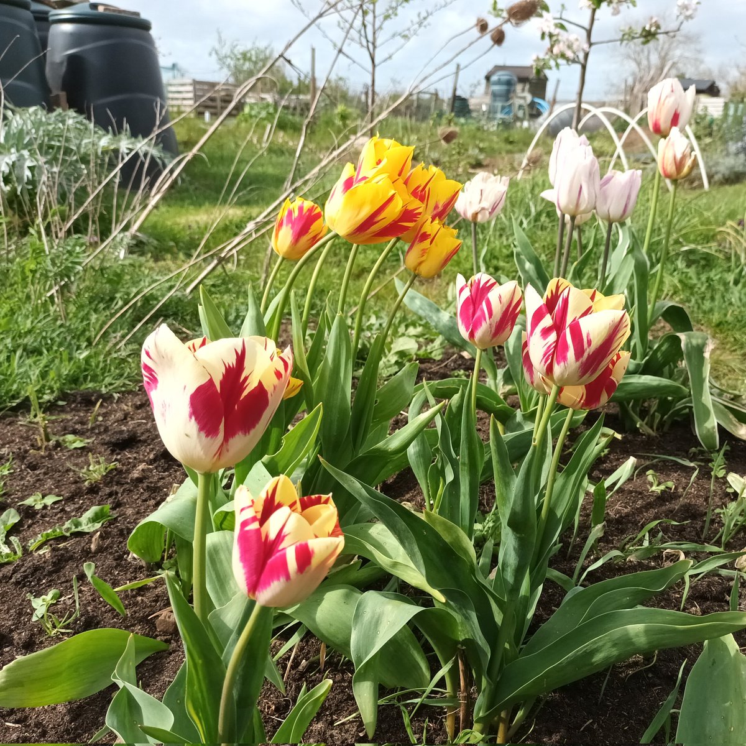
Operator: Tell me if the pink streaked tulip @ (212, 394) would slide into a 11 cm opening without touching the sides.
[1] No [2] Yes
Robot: 2
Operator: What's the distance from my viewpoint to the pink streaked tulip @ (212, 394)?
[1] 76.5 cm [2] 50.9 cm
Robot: 2
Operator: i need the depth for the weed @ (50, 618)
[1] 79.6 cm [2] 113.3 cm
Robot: 1
